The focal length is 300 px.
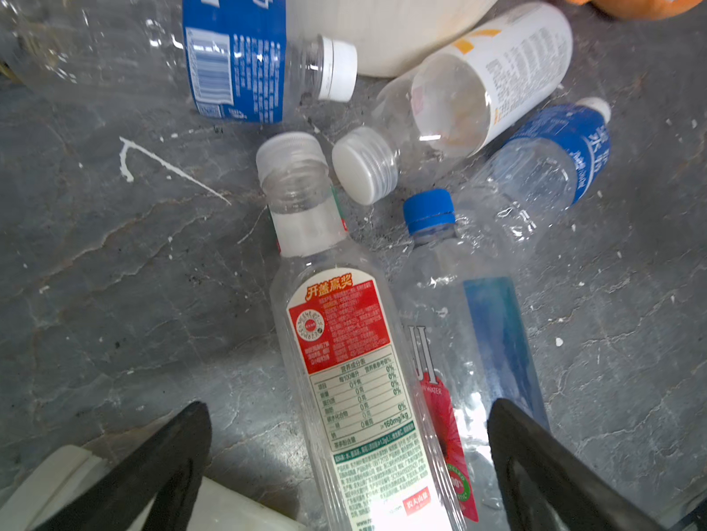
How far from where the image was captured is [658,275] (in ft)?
0.977

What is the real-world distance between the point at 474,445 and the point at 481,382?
3.1 centimetres

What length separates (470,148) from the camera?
7.40 inches

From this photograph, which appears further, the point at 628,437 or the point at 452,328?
the point at 628,437

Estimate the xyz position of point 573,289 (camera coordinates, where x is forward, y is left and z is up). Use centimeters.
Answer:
(26.2, -19.2, -1.9)

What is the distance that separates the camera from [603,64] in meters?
0.306

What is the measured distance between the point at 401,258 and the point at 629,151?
286mm

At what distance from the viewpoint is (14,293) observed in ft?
0.493

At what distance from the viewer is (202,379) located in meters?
0.172

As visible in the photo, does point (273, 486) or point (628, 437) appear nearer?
point (273, 486)

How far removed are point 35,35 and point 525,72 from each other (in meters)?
0.249

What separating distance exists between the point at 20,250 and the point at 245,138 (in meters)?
0.130

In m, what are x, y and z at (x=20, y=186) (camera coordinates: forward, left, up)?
(0.154, 0.177, 0.039)

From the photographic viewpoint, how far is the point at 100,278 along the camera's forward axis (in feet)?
0.529

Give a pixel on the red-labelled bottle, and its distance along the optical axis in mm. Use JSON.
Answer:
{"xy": [354, 359], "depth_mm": 133}

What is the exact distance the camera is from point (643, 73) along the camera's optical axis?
1.065ft

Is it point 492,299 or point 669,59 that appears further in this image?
point 669,59

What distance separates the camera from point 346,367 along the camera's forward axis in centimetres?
13.2
